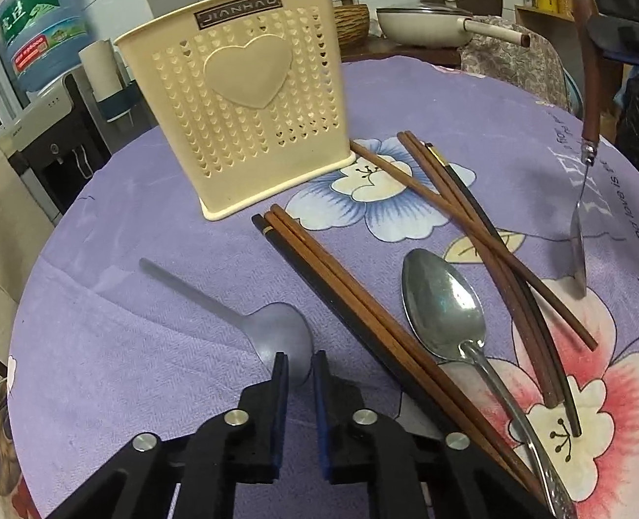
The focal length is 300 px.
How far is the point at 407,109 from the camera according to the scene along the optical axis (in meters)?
0.302

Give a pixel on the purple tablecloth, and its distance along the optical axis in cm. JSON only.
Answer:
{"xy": [146, 345], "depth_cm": 15.0}

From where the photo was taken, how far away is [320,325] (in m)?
0.142

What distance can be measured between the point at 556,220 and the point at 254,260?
7.98 inches

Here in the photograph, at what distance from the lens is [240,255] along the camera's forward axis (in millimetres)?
186

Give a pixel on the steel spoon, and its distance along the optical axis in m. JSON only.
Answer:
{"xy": [445, 306], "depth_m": 0.123}

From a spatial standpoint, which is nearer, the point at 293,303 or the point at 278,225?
the point at 293,303

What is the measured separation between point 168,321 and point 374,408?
12.5 centimetres

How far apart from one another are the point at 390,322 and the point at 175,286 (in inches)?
5.27

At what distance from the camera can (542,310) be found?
0.398ft

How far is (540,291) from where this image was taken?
0.120 m

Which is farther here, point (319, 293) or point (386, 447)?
point (319, 293)

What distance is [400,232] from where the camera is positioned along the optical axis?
6.93 inches

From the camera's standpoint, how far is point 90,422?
0.117 meters

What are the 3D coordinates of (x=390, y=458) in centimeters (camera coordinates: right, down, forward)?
(1.8, 4.7, 5.9)

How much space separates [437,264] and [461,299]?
0.020 meters

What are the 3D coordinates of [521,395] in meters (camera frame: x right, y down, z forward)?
(0.089, 0.056, 0.098)

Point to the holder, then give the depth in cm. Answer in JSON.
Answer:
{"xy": [239, 99], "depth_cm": 16.8}

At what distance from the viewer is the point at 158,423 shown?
116 mm

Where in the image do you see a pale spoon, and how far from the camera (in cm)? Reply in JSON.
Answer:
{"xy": [254, 318], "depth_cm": 15.1}
